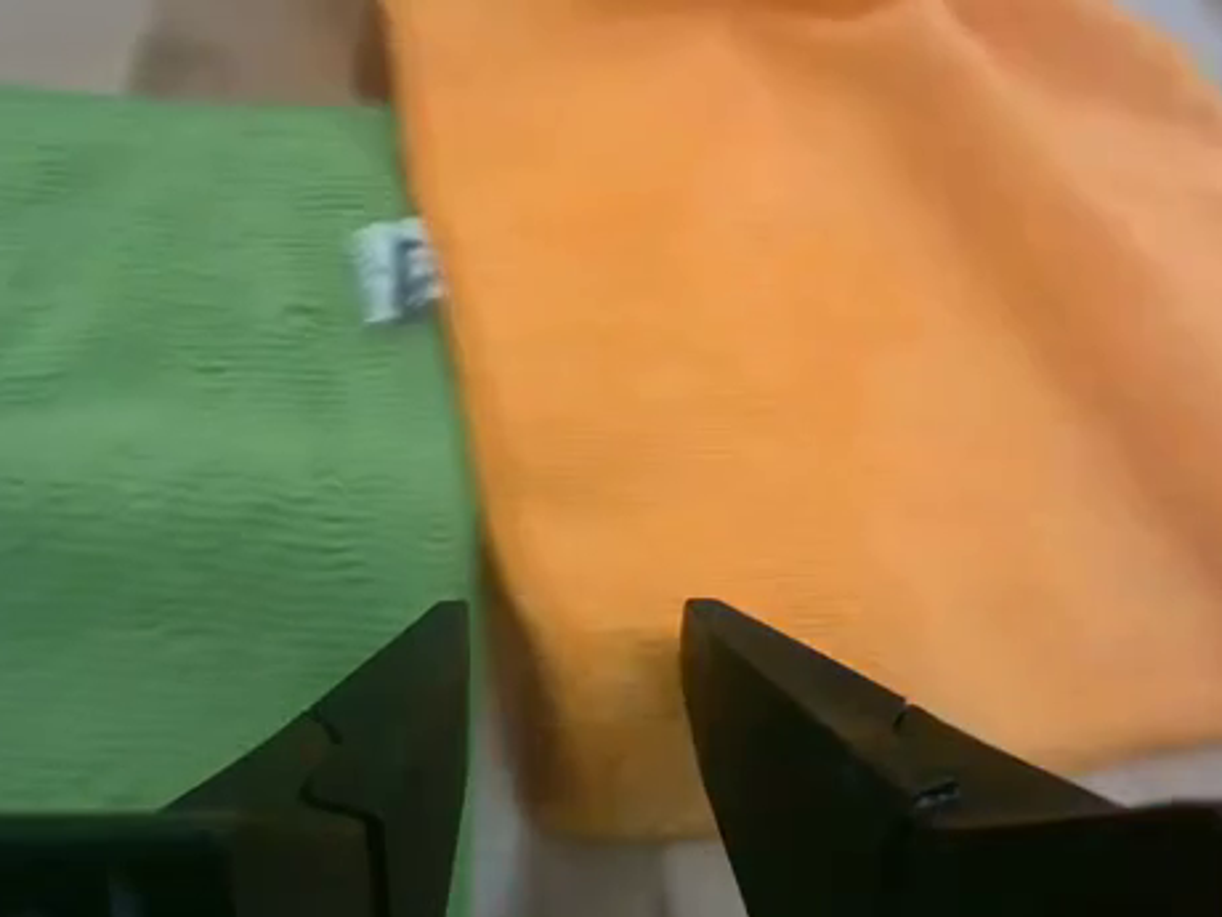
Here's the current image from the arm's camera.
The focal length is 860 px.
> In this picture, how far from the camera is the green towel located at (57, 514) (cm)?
11.8 centimeters
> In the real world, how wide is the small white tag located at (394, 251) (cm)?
1.4 centimeters
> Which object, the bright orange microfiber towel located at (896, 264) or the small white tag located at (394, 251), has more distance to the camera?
the bright orange microfiber towel
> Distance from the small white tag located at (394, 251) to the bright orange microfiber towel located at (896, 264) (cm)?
10.7 centimeters
